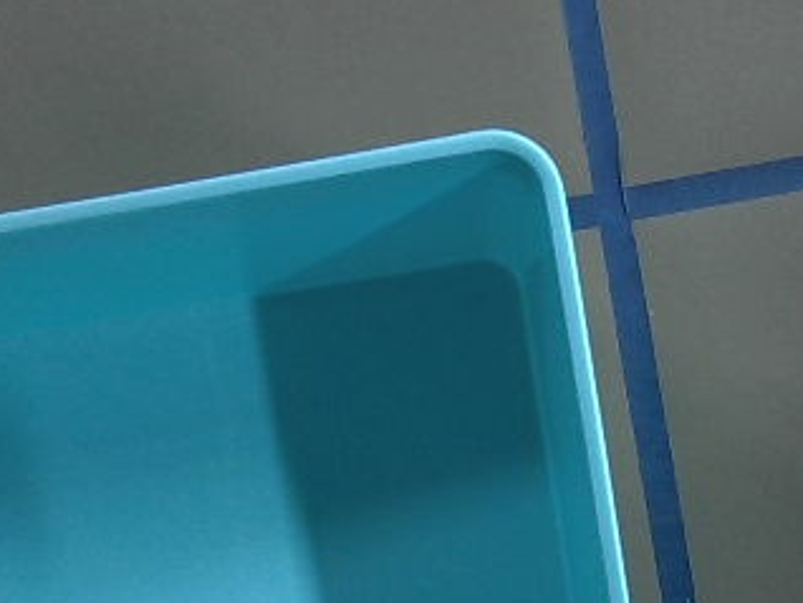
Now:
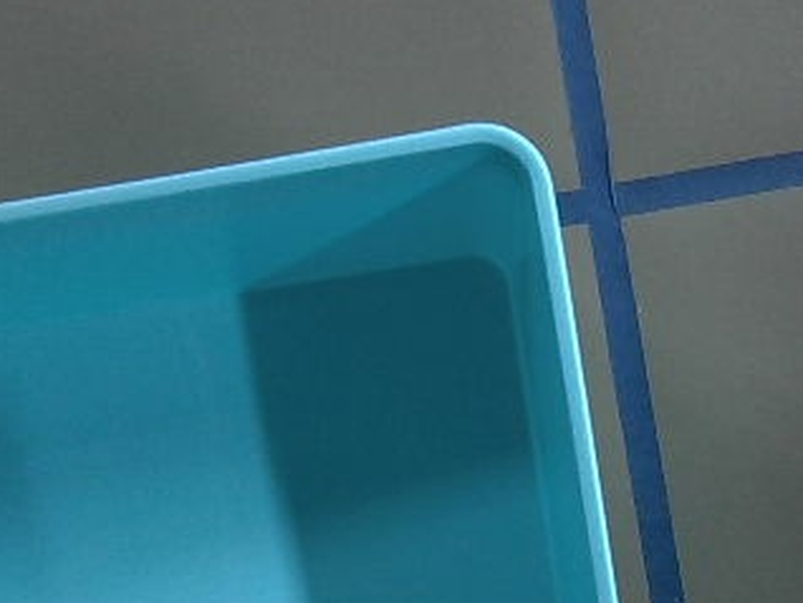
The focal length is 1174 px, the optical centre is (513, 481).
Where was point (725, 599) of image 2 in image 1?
[737, 601]
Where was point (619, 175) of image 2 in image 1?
[630, 179]
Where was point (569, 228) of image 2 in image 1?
[580, 232]
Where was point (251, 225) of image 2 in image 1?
[264, 231]
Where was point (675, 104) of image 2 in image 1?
[685, 108]
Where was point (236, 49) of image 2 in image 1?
[249, 55]
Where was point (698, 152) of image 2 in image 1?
[708, 156]
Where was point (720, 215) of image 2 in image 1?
[731, 218]
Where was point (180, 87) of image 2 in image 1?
[194, 93]
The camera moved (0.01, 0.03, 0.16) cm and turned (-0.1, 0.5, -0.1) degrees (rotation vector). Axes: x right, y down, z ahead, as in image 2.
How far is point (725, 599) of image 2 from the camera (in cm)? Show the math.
In image 1: (737, 601)
Lens distortion: small
Without the rotation = (737, 601) rotated by (0.1, -0.5, 0.1) degrees = (726, 599)
Disparity in x = 726 - 725 = 1 px, too small to triangulate
Depth by eye ~ 34.3 cm
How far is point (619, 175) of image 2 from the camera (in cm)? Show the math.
In image 1: (630, 179)
Lens distortion: small
Without the rotation = (630, 179) rotated by (0.1, -0.5, 0.1) degrees = (620, 177)
Disparity in y = 177 - 175 = 2 px, too small to triangulate
Depth by eye ~ 33.9 cm
